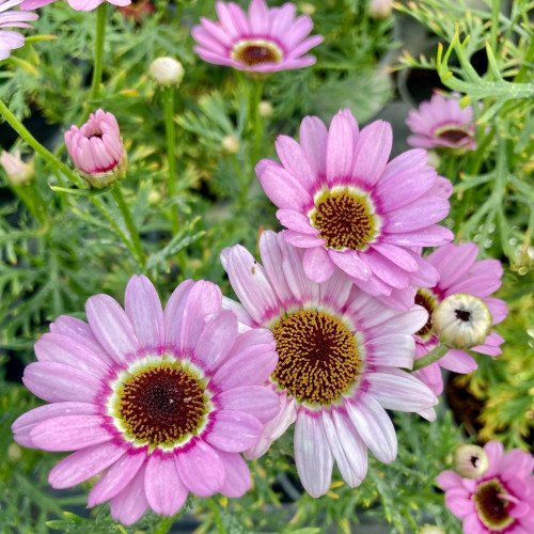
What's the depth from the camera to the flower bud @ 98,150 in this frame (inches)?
About 6.4 in from the camera.

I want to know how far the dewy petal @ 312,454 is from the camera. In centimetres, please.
Around 15.7 cm.

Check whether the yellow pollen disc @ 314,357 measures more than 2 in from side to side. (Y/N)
N

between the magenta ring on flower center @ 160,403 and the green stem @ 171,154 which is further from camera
That's the green stem.

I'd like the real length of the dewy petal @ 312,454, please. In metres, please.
Estimated 0.017 m.

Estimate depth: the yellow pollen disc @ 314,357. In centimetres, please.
16.8 cm from the camera.

